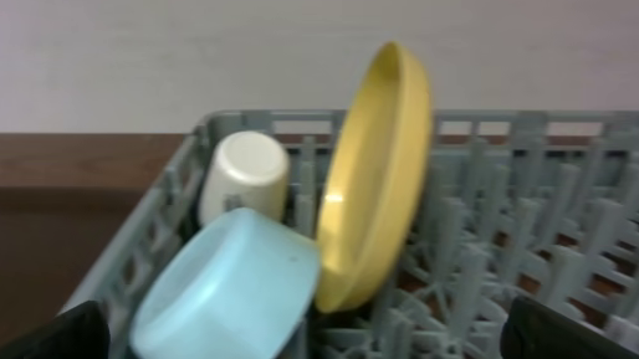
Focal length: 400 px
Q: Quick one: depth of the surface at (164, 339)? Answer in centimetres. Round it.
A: 18 centimetres
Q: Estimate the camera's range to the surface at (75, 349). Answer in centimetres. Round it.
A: 8 centimetres
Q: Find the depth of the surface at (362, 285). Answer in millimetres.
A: 216 millimetres
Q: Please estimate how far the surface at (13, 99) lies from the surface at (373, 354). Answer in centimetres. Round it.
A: 66 centimetres
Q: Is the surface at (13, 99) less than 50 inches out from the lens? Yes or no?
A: Yes
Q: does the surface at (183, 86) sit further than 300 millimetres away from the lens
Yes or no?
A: Yes
